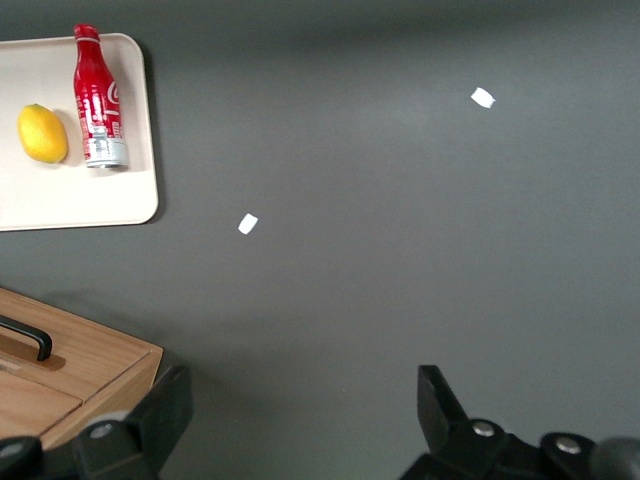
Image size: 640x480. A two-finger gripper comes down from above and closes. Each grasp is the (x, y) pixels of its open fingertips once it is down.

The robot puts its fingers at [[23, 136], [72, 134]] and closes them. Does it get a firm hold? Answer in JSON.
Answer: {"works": true}

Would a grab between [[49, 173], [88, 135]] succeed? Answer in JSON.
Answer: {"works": false, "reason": "slips"}

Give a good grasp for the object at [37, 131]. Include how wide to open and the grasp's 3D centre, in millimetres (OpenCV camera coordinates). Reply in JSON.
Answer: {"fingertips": [[47, 102], [52, 166]], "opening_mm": 90, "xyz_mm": [-394, -151, 547]}

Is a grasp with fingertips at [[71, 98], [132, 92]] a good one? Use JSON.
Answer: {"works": true}

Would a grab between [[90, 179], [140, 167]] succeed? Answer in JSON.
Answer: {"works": false, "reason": "slips"}

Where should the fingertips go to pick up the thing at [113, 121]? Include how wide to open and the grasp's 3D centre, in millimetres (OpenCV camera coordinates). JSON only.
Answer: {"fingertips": [[72, 97], [132, 99]], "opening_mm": 87, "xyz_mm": [-313, -201, 539]}

